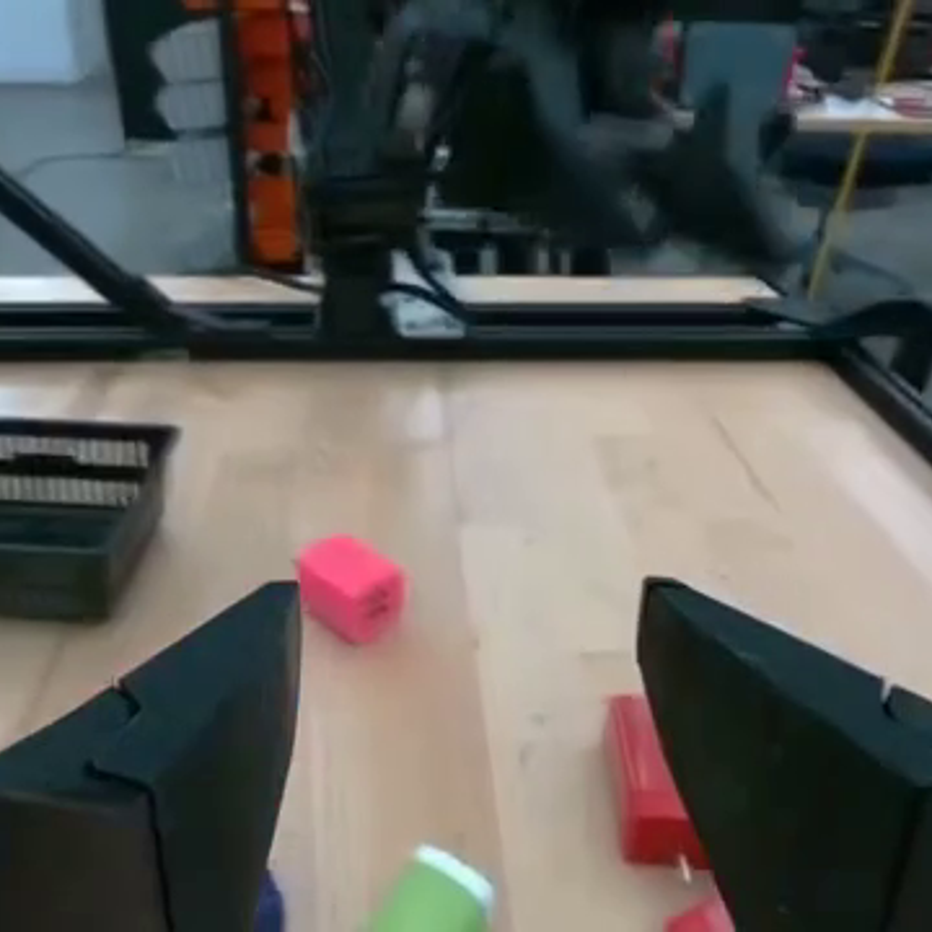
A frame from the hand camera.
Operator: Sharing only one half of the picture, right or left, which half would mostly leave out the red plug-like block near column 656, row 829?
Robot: Left
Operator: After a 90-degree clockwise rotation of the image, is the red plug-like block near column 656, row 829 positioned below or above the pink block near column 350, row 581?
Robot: Below
